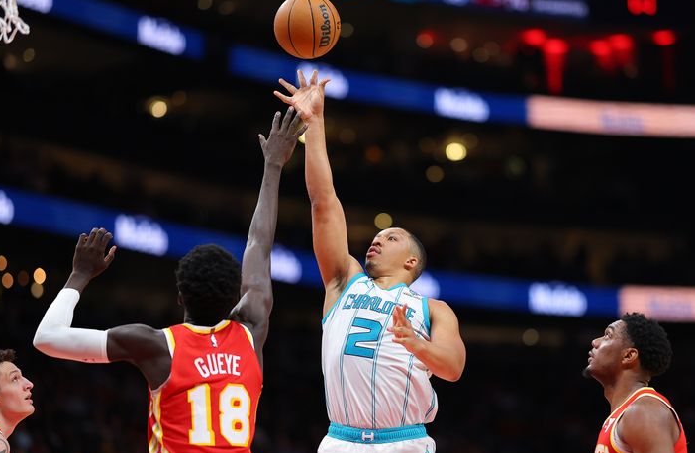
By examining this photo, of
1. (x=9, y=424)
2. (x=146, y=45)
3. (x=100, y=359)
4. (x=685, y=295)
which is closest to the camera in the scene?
(x=100, y=359)

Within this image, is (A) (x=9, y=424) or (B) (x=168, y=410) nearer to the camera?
(B) (x=168, y=410)

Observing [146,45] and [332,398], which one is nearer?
[332,398]

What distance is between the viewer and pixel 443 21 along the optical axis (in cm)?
2814

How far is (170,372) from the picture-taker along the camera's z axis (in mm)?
4266

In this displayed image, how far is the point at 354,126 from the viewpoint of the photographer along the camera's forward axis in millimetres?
28584

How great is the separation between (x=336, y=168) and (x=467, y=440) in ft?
23.7

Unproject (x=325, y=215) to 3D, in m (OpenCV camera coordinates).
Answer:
(-0.12, -0.06, 5.71)

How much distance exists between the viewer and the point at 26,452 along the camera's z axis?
12621 mm

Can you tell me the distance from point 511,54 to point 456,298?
28.9 feet

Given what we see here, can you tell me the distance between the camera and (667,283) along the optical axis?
79.1 ft

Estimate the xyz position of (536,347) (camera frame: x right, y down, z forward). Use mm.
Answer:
(4718, 3034, 27250)

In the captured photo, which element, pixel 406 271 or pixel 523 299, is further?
pixel 523 299

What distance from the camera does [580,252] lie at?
25.1m

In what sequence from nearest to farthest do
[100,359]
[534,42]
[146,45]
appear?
1. [100,359]
2. [146,45]
3. [534,42]

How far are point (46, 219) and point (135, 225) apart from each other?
6.28ft

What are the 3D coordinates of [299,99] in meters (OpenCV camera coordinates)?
(-0.26, -0.69, 5.94)

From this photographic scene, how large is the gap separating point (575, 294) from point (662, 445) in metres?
19.3

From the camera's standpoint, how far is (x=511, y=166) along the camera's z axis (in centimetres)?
2894

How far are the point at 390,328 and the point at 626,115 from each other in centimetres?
2156

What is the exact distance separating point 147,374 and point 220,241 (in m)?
16.1

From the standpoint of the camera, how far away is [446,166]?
90.5ft

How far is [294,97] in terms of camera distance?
596cm
